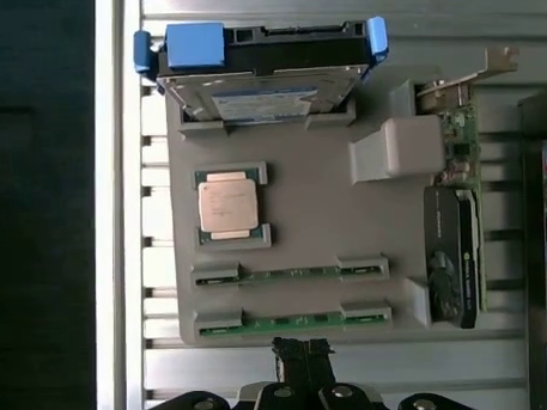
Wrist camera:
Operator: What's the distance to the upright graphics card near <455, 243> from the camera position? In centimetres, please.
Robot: 30.0 cm
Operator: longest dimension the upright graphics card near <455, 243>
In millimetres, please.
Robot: 90 mm
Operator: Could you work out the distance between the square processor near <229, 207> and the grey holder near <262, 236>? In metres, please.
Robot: 0.033 m
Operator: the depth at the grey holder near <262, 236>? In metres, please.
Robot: 0.354 m
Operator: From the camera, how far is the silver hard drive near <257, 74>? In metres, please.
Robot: 0.221 m
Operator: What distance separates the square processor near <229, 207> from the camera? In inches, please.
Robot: 13.8 in
